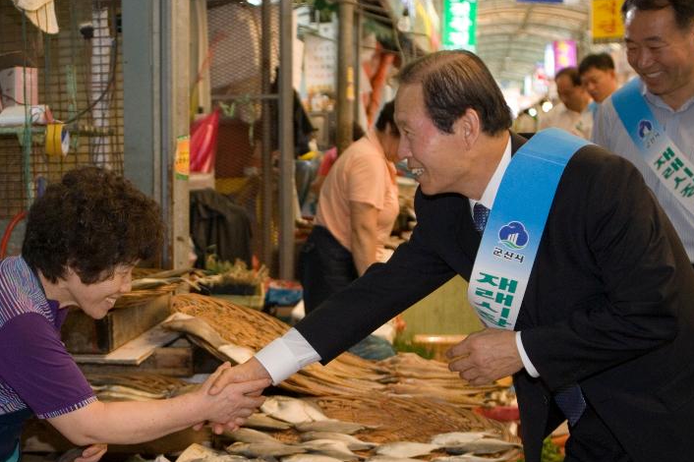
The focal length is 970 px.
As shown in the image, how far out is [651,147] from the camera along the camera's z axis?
4.14 m

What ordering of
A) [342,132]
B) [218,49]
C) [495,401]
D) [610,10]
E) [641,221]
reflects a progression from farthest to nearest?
1. [610,10]
2. [342,132]
3. [218,49]
4. [495,401]
5. [641,221]

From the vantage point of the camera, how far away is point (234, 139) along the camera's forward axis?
10.4m

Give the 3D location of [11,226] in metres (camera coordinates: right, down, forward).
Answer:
(-1.59, -0.03, 4.46)

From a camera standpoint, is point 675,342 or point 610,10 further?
point 610,10

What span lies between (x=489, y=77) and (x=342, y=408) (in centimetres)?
235

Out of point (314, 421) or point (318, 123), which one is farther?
point (318, 123)

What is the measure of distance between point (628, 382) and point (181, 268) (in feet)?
11.9

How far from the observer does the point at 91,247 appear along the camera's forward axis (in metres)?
2.68

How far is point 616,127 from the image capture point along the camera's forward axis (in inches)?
171

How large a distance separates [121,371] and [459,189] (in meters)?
2.52

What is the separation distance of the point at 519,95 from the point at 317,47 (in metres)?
43.7

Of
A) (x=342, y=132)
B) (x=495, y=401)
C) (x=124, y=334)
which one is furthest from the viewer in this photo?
(x=342, y=132)

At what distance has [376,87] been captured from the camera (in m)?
15.7

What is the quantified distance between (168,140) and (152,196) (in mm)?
345

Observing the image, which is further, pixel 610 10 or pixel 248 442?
pixel 610 10

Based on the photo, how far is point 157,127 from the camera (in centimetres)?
567

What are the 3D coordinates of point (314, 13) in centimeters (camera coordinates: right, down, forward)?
(-48, -303, 1381)

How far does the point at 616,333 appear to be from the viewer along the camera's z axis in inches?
104

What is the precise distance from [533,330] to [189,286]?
3.66 meters

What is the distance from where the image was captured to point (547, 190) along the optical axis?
8.78 ft

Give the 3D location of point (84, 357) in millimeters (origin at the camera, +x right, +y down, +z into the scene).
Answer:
(-1298, 622, 4652)

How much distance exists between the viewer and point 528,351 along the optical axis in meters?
2.69
